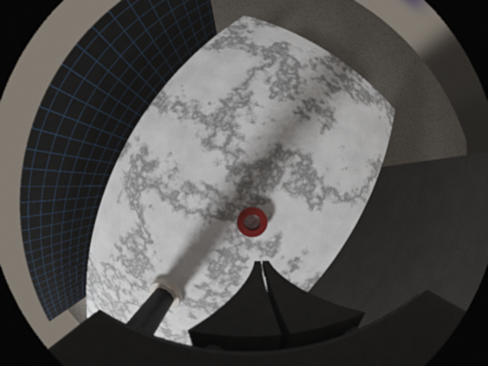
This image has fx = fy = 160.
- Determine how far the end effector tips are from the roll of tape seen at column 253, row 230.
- 20.2 centimeters.
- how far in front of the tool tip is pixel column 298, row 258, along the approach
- 21.8 centimeters.
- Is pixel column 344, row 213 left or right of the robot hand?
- Right.
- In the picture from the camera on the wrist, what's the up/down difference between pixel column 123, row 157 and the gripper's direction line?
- 12.3 centimeters up.
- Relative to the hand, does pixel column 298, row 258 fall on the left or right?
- Right.
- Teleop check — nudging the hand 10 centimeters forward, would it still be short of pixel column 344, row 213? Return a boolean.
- True
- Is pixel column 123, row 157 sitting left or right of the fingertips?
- Left.
